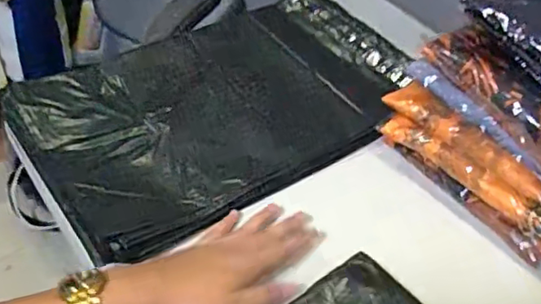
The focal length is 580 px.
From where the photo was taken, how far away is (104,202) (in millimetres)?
615

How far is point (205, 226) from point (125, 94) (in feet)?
0.741

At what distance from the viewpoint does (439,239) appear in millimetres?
612

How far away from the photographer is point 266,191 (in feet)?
2.119

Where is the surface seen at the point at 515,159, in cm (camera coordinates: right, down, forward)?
(24.1, 0.7, 56.8)

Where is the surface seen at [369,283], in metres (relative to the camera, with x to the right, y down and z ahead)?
(0.093, 0.123, 0.541)

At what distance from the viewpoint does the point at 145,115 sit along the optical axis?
704 mm

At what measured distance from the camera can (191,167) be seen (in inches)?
26.04

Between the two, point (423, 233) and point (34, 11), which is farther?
point (34, 11)

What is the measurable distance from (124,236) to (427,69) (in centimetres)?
36.2

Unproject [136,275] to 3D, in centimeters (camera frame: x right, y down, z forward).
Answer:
(-11.0, 10.2, 47.9)

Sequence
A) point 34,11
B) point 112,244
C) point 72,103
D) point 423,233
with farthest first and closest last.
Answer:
point 34,11
point 72,103
point 423,233
point 112,244

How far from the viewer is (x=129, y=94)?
2.395ft

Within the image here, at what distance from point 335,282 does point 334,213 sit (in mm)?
110

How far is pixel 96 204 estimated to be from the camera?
24.04 inches

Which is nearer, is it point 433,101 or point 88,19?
point 433,101

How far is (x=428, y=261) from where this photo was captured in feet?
1.999

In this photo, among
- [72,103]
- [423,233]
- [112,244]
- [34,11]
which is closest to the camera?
[112,244]

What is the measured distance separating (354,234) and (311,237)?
0.246 feet

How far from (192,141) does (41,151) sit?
0.167m

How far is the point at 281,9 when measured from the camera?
899mm

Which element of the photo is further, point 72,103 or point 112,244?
point 72,103

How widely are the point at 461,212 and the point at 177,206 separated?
0.305 metres
